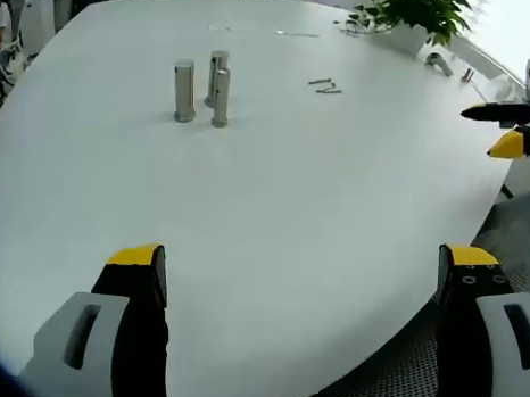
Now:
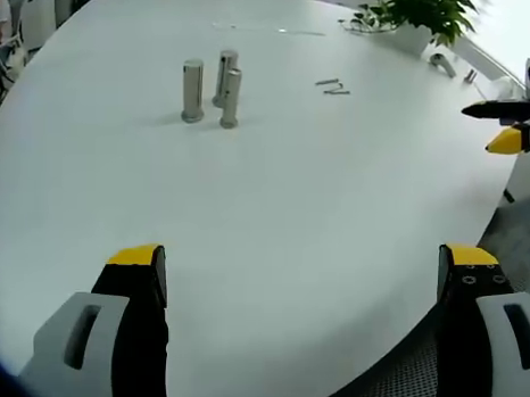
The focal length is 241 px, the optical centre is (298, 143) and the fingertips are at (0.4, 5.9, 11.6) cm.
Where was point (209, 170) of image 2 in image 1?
[201, 168]
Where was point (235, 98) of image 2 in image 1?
[226, 97]
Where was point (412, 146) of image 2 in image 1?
[407, 143]
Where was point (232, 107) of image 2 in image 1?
[223, 107]
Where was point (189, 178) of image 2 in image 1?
[181, 175]
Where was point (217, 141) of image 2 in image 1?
[209, 140]
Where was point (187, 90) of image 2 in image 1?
[178, 90]
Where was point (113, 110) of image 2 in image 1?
[108, 111]
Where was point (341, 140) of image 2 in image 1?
[334, 138]
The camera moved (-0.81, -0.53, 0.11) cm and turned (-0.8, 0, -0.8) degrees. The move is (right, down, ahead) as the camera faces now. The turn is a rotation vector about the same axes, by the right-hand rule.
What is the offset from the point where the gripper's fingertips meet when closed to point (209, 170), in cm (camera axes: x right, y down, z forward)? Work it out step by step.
Same point in image 1: (201, 168)
Lens distortion: small
Corrected for the turn = (201, 168) rotated by (0.8, 0, 0.8) degrees = (201, 163)
Shift in x = 201 - 209 = -8 px, too small to triangulate
Estimated depth ≈ 20.2 cm
Right of the camera ≈ -7.8 cm
Down from the camera ≈ 2.3 cm
From the fingertips = (right, down, depth) - fingertips = (-7.8, 2.3, 20.2) - (0.4, 5.9, 11.6) = (-8.2, -3.6, 8.6) cm
Between the fingers? no
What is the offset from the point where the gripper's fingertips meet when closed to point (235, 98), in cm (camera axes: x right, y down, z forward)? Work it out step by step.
Same point in image 1: (226, 97)
Lens distortion: small
Corrected for the turn = (226, 97) rotated by (0.8, 0, 0.8) degrees = (226, 92)
Shift in x = 226 - 235 = -9 px, too small to triangulate
Estimated depth ≈ 22.8 cm
Right of the camera ≈ -6.1 cm
Down from the camera ≈ -4.4 cm
From the fingertips = (right, down, depth) - fingertips = (-6.1, -4.4, 22.8) - (0.4, 5.9, 11.6) = (-6.5, -10.3, 11.2) cm
Between the fingers? no
